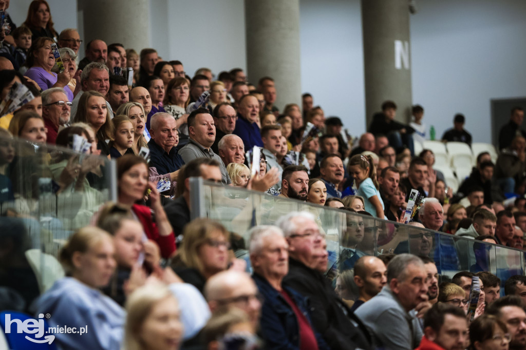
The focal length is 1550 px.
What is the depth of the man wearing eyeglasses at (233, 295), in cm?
620.7
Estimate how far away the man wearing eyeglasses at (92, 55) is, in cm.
1494.5
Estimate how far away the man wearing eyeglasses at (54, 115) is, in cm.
1024.2
